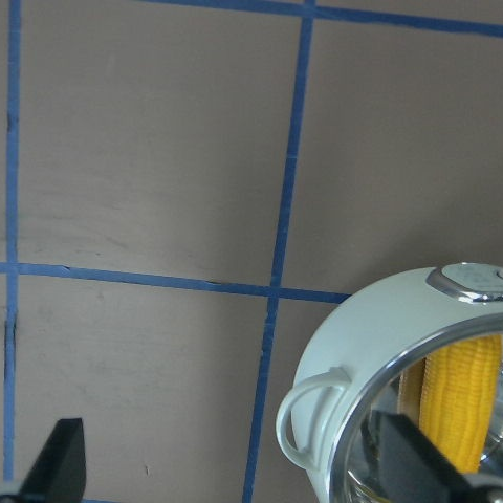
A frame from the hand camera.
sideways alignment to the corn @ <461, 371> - 0.19 m right
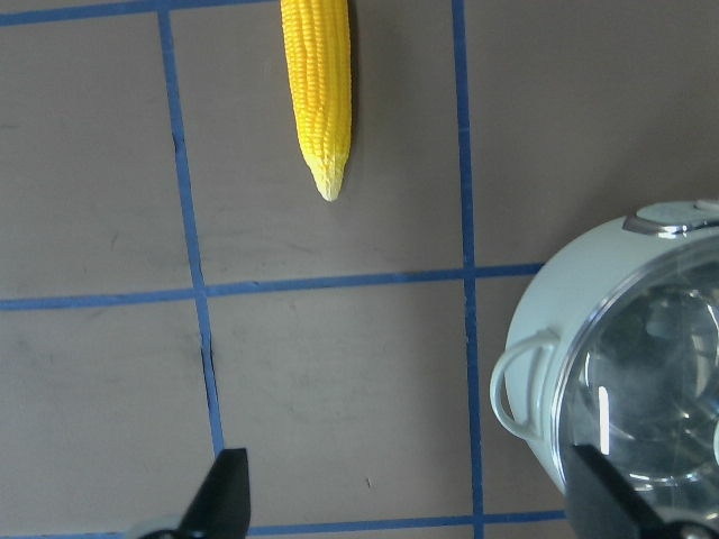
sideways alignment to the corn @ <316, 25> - 0.05 m left
